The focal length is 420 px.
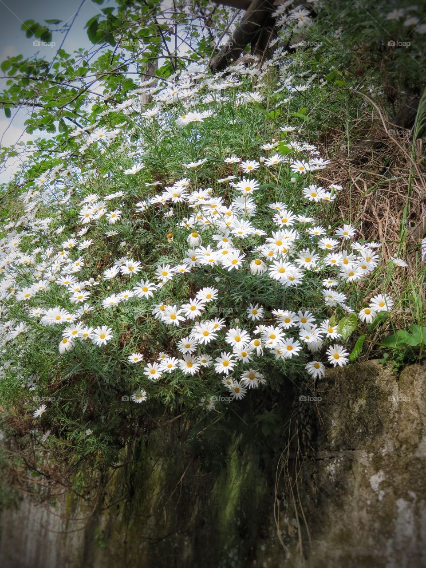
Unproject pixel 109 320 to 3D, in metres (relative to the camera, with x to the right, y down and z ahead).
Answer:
(-0.56, 0.20, 2.26)

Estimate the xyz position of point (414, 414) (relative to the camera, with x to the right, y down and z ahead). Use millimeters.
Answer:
(821, 532, 1705)

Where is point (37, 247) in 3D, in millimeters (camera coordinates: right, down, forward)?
(-1308, -273, 3123)

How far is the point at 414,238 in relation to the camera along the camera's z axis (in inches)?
91.1

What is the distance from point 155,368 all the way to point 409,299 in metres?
1.28

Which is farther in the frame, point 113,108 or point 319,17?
point 113,108

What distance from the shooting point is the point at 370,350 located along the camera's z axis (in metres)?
1.98

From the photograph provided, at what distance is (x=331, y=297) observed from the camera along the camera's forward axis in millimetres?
1978

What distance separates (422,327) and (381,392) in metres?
0.33

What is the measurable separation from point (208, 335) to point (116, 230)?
3.62ft

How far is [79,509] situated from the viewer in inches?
85.0

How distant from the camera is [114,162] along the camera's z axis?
119 inches

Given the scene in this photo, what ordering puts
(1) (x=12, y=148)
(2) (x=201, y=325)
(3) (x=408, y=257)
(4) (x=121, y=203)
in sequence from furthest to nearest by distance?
(1) (x=12, y=148), (4) (x=121, y=203), (3) (x=408, y=257), (2) (x=201, y=325)

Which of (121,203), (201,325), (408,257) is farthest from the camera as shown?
(121,203)

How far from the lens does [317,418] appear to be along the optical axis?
76.9 inches

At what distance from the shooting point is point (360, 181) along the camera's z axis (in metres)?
2.71

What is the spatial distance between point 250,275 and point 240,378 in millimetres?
486

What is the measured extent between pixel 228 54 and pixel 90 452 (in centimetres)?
373

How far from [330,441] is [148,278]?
128cm

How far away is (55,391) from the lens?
239cm

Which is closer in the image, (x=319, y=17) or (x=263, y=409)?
(x=263, y=409)

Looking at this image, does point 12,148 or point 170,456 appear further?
point 12,148

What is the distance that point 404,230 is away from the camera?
2215 millimetres
